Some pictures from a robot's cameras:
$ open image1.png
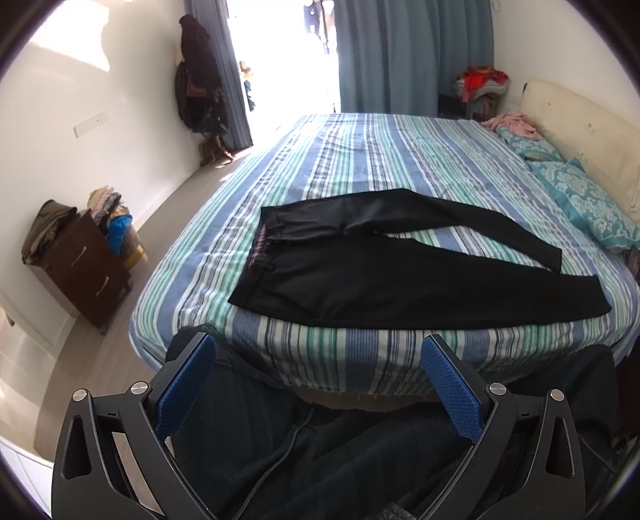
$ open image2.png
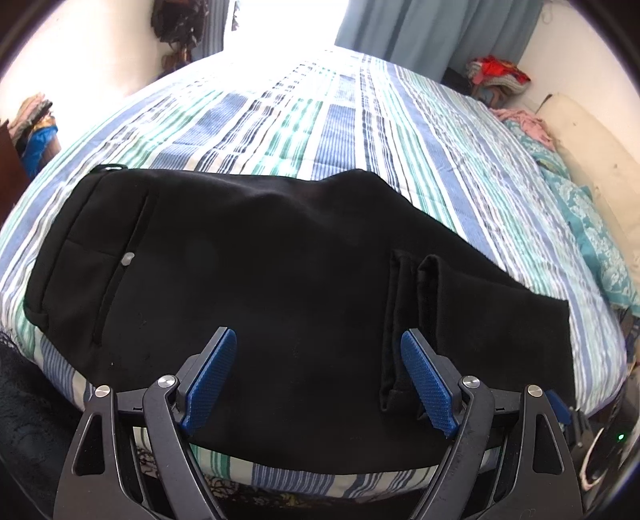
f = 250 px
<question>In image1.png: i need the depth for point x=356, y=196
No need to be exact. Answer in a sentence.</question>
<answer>The estimated depth of point x=356, y=196 from the camera is 0.7 m.</answer>
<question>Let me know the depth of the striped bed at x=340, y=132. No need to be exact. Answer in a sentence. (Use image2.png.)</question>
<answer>The distance between the camera and the striped bed at x=340, y=132 comes out to 0.4 m.</answer>
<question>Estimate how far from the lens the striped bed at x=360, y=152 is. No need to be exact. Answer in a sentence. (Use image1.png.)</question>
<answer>The z-distance from the camera to the striped bed at x=360, y=152 is 1.0 m.</answer>
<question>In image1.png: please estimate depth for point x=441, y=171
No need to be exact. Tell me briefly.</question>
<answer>From the lens, point x=441, y=171 is about 0.8 m away.</answer>
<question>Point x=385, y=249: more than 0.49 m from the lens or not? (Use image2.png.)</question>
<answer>No</answer>
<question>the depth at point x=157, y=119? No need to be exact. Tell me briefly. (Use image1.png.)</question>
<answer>Point x=157, y=119 has a depth from the camera of 1.6 m.</answer>
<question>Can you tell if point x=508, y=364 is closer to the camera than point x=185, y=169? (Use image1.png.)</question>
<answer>Yes</answer>
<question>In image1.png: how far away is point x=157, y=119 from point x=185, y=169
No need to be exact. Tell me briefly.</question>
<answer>The straight-line distance between point x=185, y=169 and point x=157, y=119 is 0.7 m.</answer>
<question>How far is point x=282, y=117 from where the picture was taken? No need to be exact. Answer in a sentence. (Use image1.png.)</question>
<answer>From where the picture was taken, point x=282, y=117 is about 3.0 m away.</answer>
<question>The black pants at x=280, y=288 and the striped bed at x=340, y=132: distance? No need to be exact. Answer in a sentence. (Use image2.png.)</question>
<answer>The distance from the black pants at x=280, y=288 to the striped bed at x=340, y=132 is 0.3 m.</answer>
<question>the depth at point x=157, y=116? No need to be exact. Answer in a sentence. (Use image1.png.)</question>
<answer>The distance between the camera and point x=157, y=116 comes out to 1.6 m.</answer>
